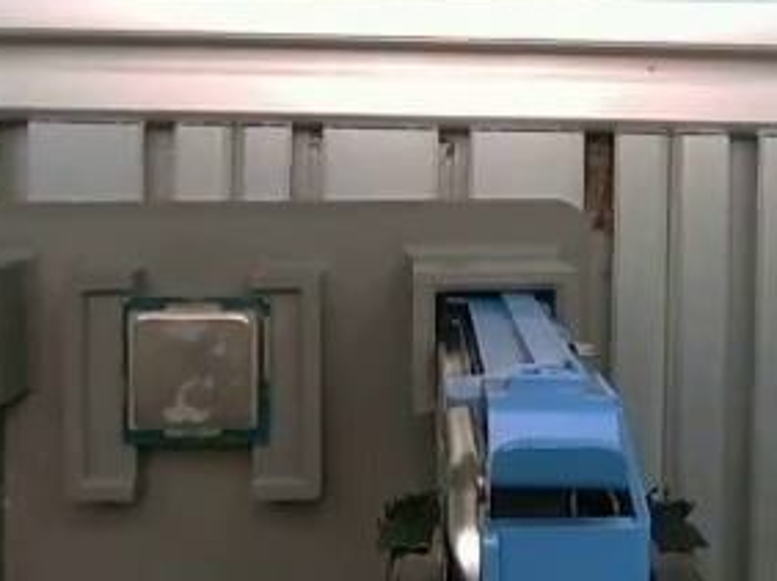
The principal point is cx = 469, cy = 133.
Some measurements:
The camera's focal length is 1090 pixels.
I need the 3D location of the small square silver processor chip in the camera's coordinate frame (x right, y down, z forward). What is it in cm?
(-6.8, 6.1, 27.2)

